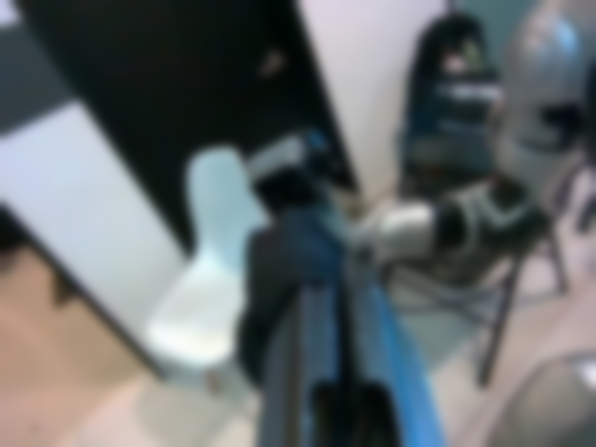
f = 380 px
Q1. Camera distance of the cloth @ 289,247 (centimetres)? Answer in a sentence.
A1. Its depth is about 10.0 cm.

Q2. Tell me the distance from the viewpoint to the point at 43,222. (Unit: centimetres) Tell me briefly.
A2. Depth: 98.9 cm.

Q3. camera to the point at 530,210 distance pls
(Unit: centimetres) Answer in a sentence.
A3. The point at 530,210 sits about 35.4 cm away.

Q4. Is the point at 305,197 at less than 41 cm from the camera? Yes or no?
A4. yes

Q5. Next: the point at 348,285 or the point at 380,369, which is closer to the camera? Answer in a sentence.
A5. The point at 380,369 is closer to the camera.

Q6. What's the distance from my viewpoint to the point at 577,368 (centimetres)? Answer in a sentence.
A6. I'd say 30.7 cm.

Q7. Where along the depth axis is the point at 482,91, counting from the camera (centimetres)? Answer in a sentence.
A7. I'd say 90.6 cm.

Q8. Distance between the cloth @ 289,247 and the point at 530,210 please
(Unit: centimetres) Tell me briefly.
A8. About 33.6 cm.

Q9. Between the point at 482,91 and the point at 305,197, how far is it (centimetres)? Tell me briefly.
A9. Just about 82.1 cm.

